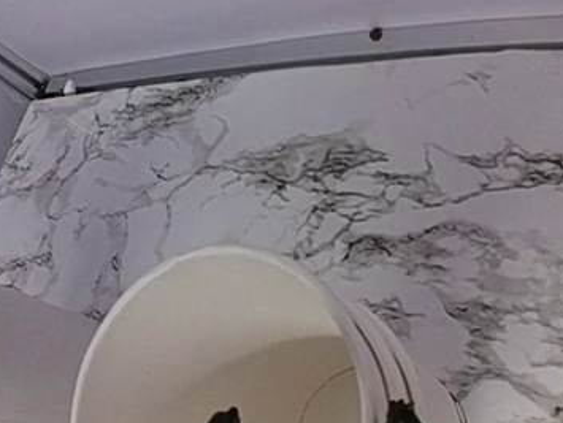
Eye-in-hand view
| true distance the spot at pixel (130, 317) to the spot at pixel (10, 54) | 53.1 cm |
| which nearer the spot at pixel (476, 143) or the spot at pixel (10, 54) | the spot at pixel (476, 143) |
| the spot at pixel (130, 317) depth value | 14.7 cm |
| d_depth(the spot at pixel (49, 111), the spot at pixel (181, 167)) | 14.7 cm |
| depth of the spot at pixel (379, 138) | 29.9 cm |
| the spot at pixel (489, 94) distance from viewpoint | 27.1 cm |
